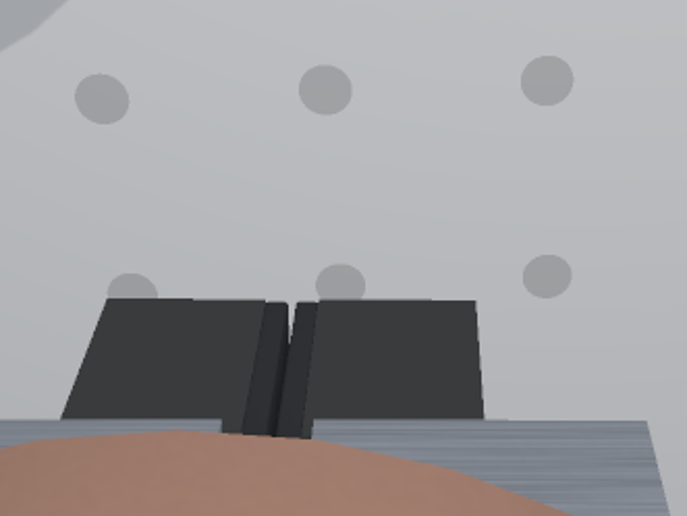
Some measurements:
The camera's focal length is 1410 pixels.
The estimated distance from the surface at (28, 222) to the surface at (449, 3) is 2.8 inches.
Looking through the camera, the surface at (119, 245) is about 8.4 inches away.
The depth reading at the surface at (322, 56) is 7.8 inches.
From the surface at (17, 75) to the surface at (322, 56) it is 1.7 inches.
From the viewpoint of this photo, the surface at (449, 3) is 7.7 inches away.
